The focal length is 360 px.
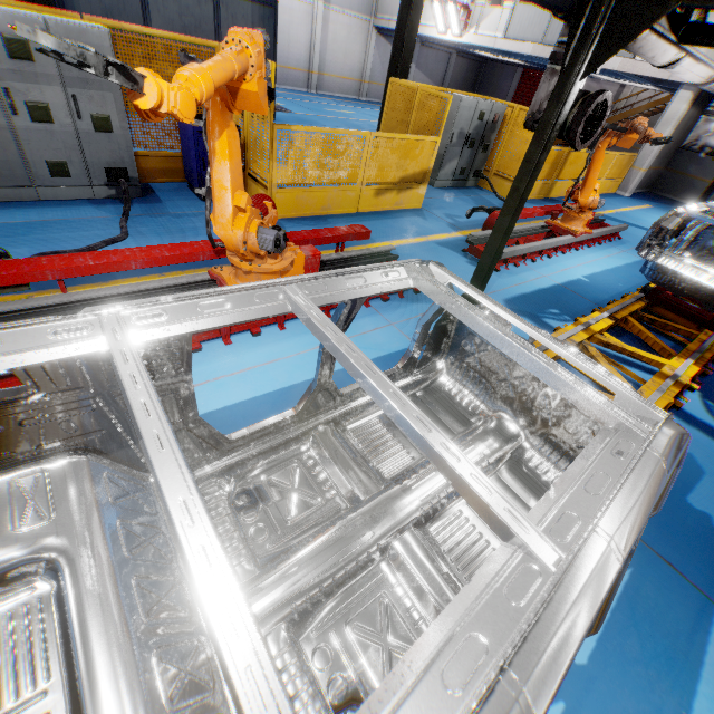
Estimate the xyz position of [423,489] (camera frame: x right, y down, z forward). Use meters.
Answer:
(0.45, 0.90, 2.43)

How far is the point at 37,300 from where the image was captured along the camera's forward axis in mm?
3248

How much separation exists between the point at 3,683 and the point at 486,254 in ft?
17.8

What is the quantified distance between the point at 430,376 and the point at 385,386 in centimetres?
227

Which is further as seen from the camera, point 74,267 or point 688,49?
point 688,49

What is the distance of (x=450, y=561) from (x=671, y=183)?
72.7 feet

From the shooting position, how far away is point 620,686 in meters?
2.18

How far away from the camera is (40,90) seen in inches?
189

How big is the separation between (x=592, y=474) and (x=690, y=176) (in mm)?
22378

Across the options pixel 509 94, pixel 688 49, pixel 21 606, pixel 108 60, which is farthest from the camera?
pixel 509 94

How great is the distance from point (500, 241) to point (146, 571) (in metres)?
4.95

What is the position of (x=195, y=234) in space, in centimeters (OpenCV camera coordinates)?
(-251, -190, 557)

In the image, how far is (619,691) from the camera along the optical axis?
2.17 m

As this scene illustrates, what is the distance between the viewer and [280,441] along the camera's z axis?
251 cm

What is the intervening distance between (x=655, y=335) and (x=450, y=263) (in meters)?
3.52

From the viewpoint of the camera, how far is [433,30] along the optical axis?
63.6ft

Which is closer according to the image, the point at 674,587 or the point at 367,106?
the point at 674,587

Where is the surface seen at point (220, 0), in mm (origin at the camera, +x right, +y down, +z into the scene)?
(-4094, -10679, 10695)

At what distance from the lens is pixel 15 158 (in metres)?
5.04

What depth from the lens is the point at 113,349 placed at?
103 cm

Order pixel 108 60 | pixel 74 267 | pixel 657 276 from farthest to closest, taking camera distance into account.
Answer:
pixel 657 276 → pixel 74 267 → pixel 108 60

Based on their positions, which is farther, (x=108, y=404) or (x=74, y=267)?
(x=74, y=267)

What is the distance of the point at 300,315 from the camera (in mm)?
1380
